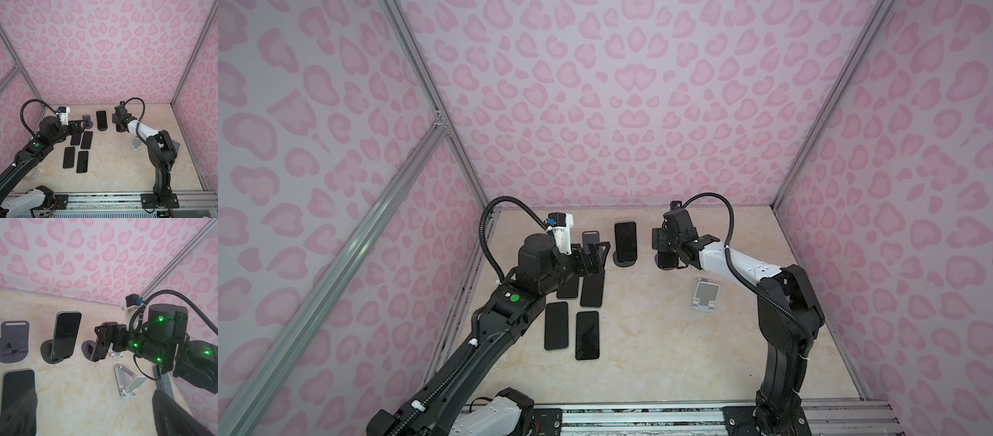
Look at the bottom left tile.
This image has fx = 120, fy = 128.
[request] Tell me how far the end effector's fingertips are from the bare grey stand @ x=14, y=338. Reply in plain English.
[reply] The distance separating the bare grey stand @ x=14, y=338 from the fingertips is 290 millimetres.
